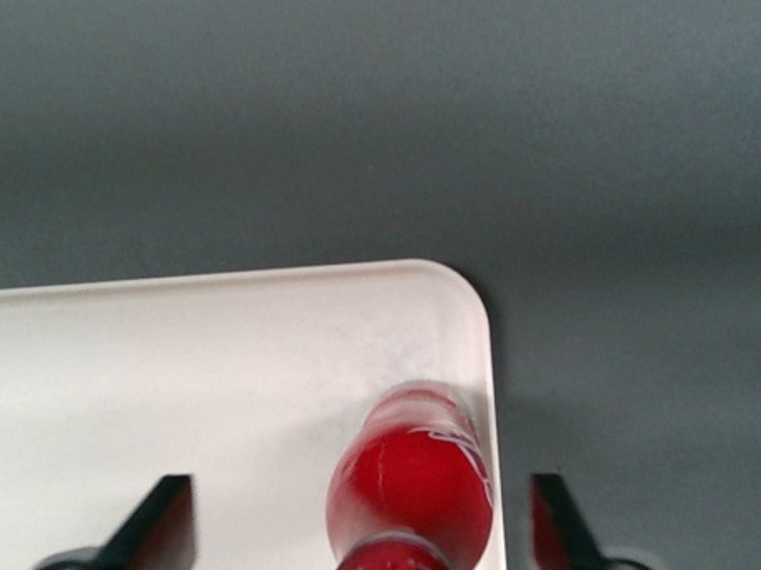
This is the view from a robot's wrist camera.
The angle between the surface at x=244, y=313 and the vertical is 90°.
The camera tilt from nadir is 3°.
